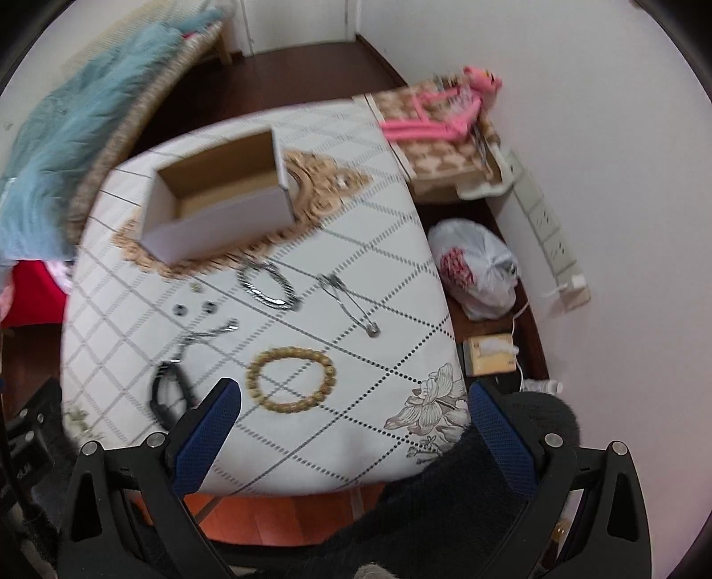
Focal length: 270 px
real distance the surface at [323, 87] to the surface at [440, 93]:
32.0 inches.
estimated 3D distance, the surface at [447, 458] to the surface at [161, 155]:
25.2 inches.
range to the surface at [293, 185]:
13.1 inches.
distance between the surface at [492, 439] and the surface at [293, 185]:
13.7 inches.
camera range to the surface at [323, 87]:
45.9 inches.
